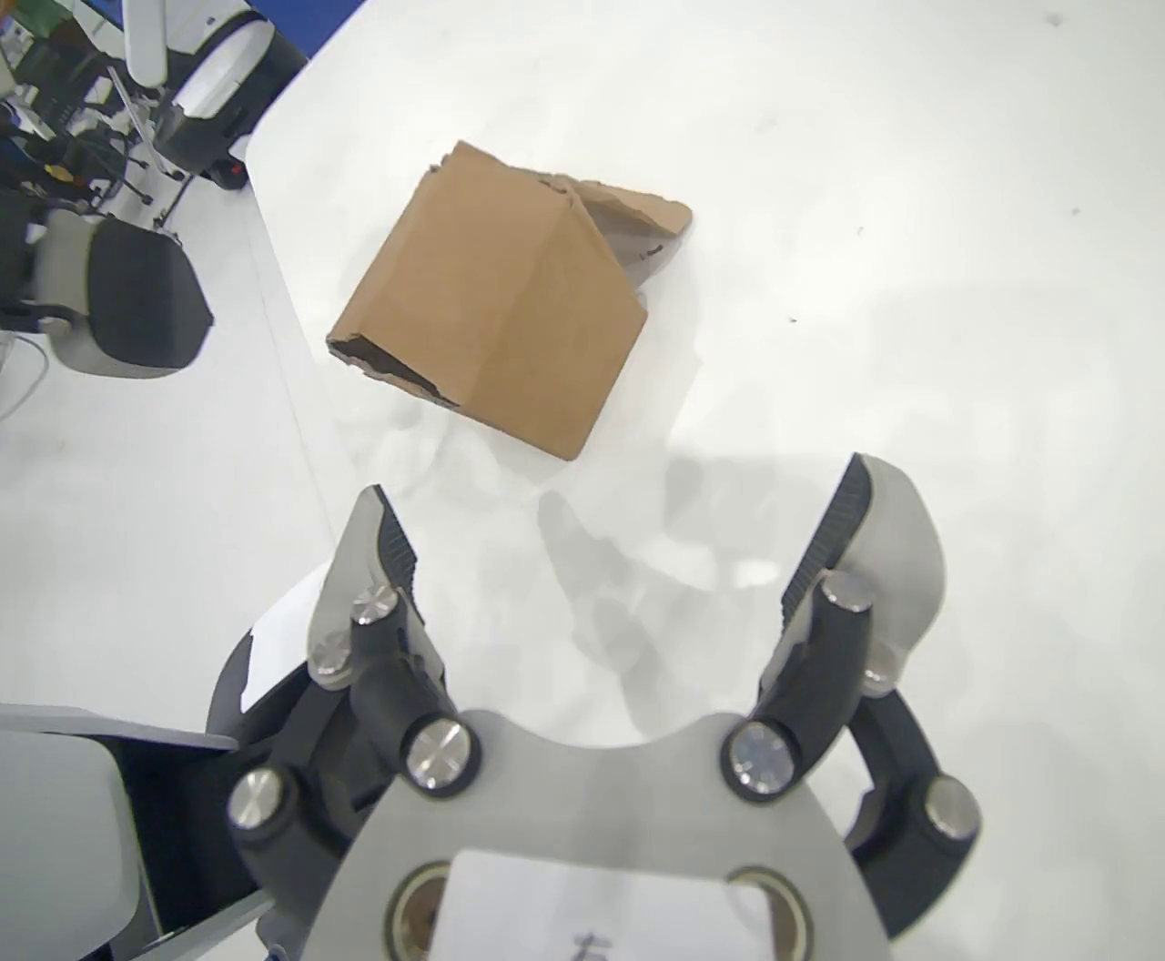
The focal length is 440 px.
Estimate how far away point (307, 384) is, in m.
1.405
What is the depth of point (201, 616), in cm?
137.4
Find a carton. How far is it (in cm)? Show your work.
Position in the image: (492, 310)
Edges: (450, 408), (557, 175)
Size in the image = √((557 − 450)² + (408 − 175)²) = 256 px
Physical size ≈ 8.8 cm
Depth = focal length × physical size ÷ size in the image = 440 × 8.8 ÷ 256 = 15.1 cm
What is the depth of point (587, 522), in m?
0.201
